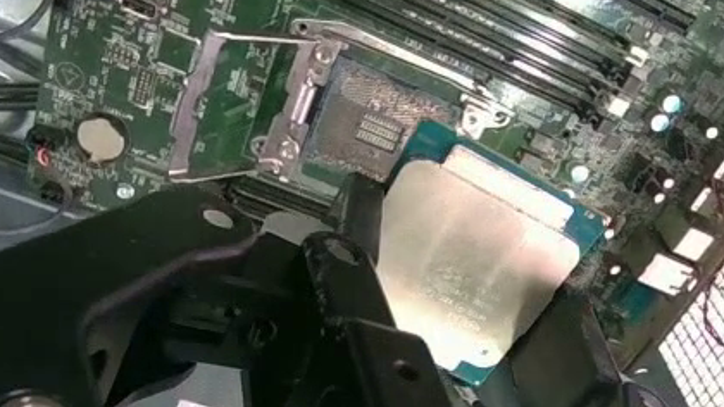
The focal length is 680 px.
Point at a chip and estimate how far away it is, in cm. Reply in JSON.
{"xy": [478, 266], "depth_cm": 14.4}
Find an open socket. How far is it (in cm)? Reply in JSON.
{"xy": [383, 112], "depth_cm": 30.4}
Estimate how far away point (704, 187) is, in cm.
31.6
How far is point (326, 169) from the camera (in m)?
0.317
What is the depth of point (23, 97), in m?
0.308
